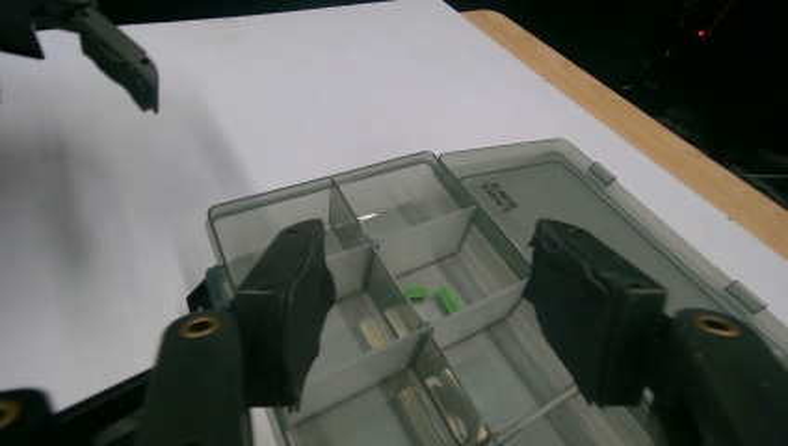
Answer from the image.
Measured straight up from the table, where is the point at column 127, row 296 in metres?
Approximately 0.000 metres

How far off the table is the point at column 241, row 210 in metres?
Approximately 0.038 metres

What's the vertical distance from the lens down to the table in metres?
Approximately 0.196 metres

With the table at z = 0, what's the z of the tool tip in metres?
Approximately 0.108 metres

